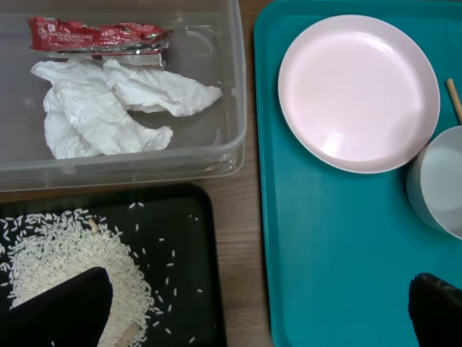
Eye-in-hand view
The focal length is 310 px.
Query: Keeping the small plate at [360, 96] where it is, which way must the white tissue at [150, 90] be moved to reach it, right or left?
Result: right
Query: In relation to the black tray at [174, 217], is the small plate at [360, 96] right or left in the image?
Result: right
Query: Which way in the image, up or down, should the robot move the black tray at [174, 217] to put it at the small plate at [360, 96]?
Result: up
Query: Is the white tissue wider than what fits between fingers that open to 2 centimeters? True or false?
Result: true
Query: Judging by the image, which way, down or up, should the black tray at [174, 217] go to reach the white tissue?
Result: up
